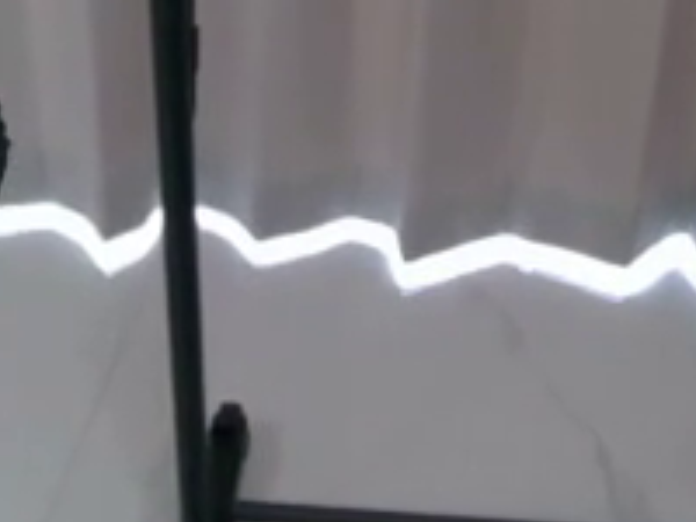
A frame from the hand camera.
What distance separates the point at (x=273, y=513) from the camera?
105 centimeters.
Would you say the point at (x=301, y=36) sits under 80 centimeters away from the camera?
Nope.
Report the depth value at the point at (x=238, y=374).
121 centimeters.
